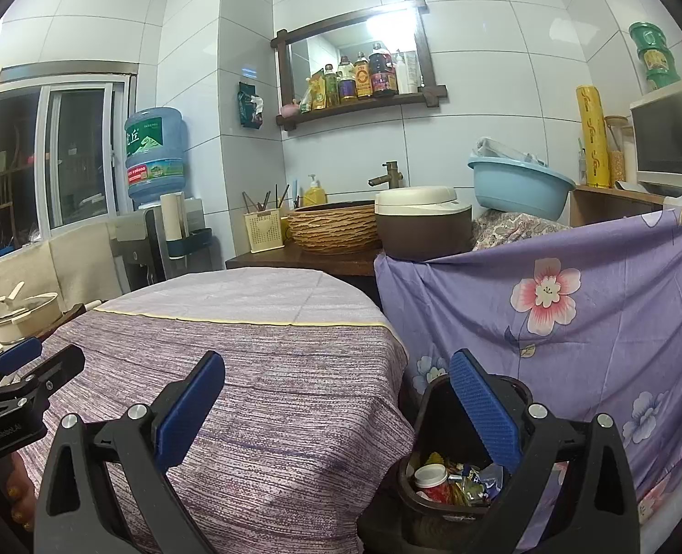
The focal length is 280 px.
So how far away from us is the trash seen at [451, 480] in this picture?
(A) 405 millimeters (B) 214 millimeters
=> (A)
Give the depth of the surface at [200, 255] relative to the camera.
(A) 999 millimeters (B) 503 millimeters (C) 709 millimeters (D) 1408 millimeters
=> (A)
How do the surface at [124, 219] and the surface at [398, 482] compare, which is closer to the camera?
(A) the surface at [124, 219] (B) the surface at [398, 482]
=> (B)
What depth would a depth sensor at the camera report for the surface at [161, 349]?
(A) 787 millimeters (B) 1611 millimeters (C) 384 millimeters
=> (C)
